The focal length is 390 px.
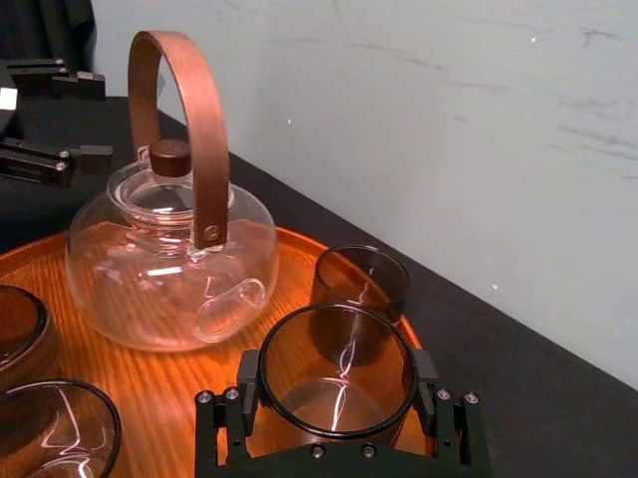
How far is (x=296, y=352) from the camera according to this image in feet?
0.62

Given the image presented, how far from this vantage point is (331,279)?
0.29 m

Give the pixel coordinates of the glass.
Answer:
(339, 349)

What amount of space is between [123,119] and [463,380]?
615mm

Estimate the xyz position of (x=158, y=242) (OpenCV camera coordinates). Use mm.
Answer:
(-96, -2, 230)

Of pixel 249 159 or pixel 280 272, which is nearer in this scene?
pixel 280 272

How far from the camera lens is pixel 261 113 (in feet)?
1.70

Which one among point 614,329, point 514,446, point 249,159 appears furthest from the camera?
point 249,159

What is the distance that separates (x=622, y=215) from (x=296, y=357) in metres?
0.26

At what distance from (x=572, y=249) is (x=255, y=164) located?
0.40m

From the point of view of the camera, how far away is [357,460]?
12.1 cm

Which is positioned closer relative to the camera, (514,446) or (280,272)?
(514,446)

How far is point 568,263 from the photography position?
0.31 m

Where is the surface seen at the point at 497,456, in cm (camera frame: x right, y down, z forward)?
(10.7, 12.9, 23.6)

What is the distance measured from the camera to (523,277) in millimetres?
341

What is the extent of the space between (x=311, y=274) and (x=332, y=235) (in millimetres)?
84

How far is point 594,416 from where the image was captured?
0.27 m

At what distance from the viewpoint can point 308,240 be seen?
1.224ft
